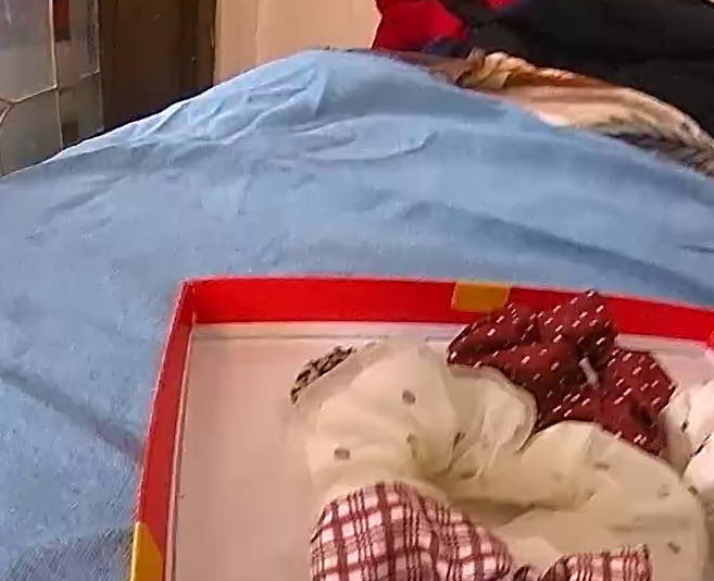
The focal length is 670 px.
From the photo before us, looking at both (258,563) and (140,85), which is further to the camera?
(140,85)

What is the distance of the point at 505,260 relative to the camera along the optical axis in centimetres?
38.4

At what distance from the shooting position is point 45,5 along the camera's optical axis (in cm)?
77.1

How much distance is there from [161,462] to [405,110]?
439 mm

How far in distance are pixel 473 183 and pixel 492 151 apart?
0.055 m

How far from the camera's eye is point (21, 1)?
0.734 meters

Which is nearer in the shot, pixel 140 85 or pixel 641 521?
pixel 641 521

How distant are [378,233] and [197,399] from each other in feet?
0.604

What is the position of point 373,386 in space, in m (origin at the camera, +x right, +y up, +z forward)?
(0.005, -0.029, 0.199)

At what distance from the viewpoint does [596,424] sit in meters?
0.211

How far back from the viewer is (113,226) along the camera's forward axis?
38.2cm

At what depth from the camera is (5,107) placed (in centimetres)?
77.4

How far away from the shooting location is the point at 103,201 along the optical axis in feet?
1.361

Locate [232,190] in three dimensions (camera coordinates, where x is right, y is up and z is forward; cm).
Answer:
(-8.2, 6.8, 43.7)

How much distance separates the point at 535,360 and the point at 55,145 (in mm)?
838

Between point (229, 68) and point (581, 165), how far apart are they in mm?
761

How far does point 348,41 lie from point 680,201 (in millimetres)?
699

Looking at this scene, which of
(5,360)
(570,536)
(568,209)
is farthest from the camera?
(568,209)

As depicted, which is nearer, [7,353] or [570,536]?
[570,536]

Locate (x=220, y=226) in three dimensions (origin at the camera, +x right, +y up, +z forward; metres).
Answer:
(-0.080, 0.040, 0.389)

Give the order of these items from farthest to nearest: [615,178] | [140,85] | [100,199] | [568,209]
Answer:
[140,85] > [615,178] > [568,209] > [100,199]

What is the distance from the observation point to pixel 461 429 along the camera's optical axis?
19.6 cm

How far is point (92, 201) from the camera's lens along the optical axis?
1.363 ft
